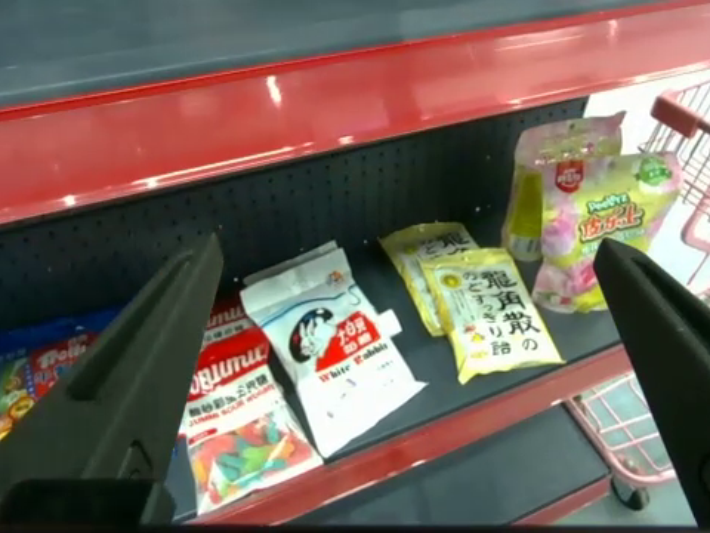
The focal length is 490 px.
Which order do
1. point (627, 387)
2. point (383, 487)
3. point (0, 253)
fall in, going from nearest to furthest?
point (0, 253) → point (383, 487) → point (627, 387)

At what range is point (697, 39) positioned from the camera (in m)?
0.269

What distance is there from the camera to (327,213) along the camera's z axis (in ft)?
2.166

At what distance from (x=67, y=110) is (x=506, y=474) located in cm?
90.4

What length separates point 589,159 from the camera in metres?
0.543

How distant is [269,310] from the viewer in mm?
577

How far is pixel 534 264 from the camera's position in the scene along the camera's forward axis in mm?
671

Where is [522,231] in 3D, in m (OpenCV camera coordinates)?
(0.229, -0.047, 0.650)

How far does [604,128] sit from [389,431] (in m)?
0.464

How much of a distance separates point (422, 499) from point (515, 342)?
432 millimetres

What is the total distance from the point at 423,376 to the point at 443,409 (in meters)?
0.045

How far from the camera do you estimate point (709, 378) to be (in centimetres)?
8.2

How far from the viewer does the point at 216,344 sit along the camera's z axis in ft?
1.840

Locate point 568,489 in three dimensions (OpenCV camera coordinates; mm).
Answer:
(388, 404, 852)

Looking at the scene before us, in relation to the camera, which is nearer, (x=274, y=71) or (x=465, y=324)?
(x=274, y=71)

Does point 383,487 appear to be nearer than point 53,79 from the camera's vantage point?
No

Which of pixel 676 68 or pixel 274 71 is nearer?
pixel 274 71

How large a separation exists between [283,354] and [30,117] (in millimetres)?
393

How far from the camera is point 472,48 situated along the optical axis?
228 mm

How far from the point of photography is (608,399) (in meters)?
1.066

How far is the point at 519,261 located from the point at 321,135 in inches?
20.46

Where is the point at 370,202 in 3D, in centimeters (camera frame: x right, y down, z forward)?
(2.2, -8.9, 67.4)

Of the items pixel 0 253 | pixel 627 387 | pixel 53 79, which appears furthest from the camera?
pixel 627 387
